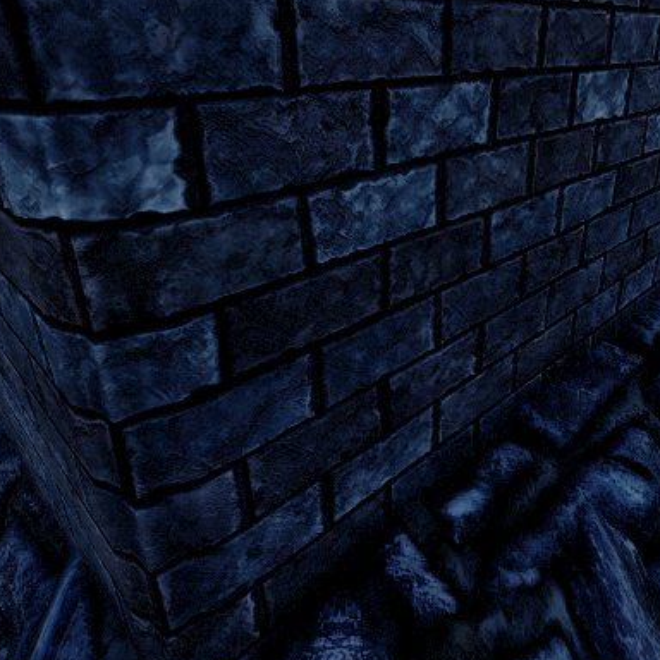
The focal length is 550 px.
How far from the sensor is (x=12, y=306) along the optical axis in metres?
1.35

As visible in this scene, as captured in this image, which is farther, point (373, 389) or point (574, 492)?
point (574, 492)

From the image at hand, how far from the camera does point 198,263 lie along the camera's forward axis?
1.04 m

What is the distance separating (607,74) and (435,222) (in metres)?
0.96

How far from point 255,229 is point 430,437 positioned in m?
0.97

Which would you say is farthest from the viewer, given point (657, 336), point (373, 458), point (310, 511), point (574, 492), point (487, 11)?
point (657, 336)

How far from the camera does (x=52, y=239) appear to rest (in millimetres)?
969

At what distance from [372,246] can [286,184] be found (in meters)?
0.29

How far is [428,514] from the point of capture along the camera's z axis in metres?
1.78

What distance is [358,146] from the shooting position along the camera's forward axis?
1168mm

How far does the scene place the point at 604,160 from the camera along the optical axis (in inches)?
74.9

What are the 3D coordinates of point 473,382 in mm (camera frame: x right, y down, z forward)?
(484, 169, 1809)

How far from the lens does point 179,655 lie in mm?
1411

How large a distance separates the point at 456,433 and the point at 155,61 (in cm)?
143

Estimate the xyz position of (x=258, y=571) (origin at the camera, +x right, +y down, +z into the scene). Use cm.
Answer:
(-16, 57, 144)

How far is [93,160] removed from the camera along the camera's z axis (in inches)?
35.3

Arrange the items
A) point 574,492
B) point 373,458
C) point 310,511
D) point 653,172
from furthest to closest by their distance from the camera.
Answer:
1. point 653,172
2. point 574,492
3. point 373,458
4. point 310,511

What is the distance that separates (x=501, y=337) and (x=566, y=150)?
68 centimetres

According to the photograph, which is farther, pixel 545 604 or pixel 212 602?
pixel 545 604

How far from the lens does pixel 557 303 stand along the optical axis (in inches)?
79.8

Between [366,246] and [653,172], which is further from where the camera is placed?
[653,172]

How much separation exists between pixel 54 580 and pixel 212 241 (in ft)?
5.69

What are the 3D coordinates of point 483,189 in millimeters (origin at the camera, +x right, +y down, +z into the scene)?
(443, -404, 1496)
